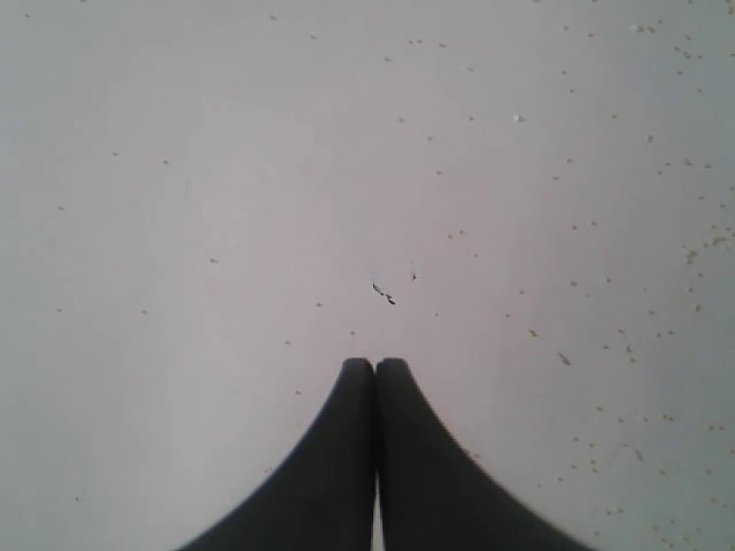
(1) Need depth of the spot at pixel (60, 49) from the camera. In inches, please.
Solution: About 11.2 inches.
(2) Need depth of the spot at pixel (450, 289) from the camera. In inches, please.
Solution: About 10.6 inches.
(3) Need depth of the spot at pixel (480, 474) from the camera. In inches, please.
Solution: About 3.0 inches.
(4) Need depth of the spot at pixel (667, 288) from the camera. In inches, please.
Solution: About 10.4 inches.
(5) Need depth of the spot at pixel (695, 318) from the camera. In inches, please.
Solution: About 10.3 inches.
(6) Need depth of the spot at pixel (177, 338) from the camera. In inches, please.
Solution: About 10.9 inches.
